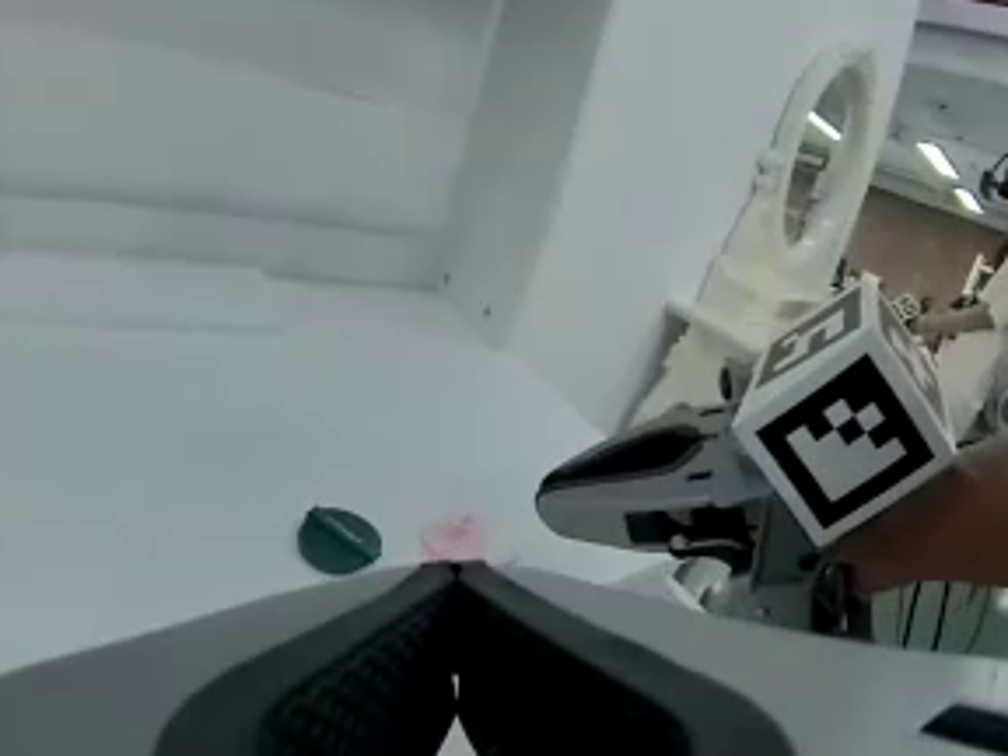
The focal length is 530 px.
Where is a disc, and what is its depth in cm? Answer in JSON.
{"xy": [341, 540], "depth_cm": 31.8}
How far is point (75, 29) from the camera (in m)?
0.523
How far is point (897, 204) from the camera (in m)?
4.681
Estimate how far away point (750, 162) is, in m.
1.229
